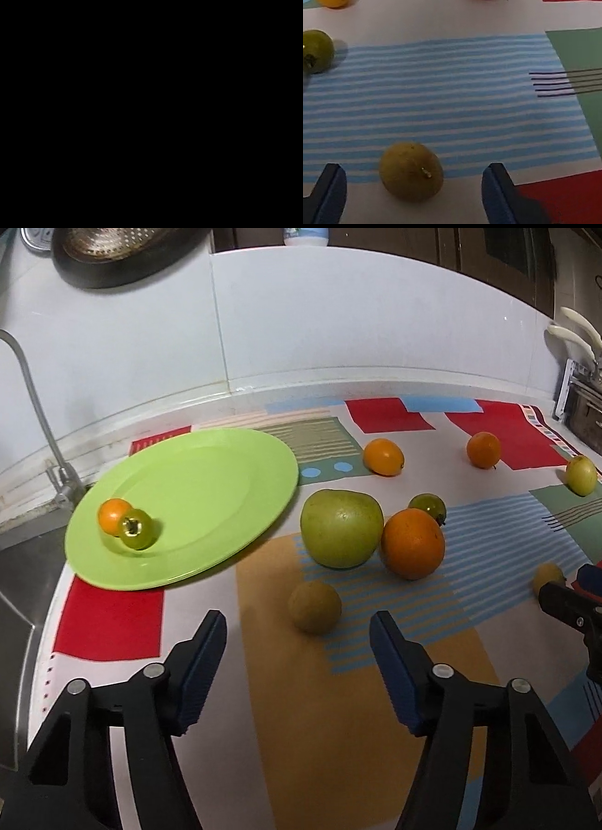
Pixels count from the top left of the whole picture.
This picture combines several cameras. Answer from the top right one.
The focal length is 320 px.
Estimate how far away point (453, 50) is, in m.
0.21
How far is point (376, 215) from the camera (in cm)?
13.6
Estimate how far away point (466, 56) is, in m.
0.20
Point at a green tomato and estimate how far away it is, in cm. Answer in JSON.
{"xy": [312, 49], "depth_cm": 18.9}
